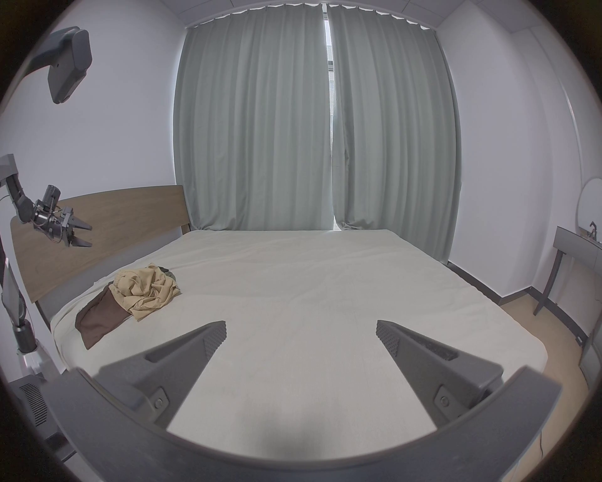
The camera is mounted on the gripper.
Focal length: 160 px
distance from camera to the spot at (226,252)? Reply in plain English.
Somewhere near 95.8 centimetres.
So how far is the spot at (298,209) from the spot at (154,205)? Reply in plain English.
Looks like 123.6 centimetres.
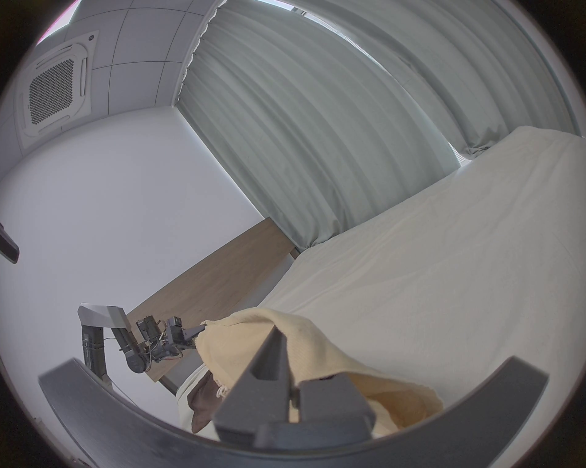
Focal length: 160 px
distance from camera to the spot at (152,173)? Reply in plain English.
Somewhere near 105.9 centimetres.
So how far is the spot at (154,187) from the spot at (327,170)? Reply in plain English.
Looks like 140.5 centimetres.
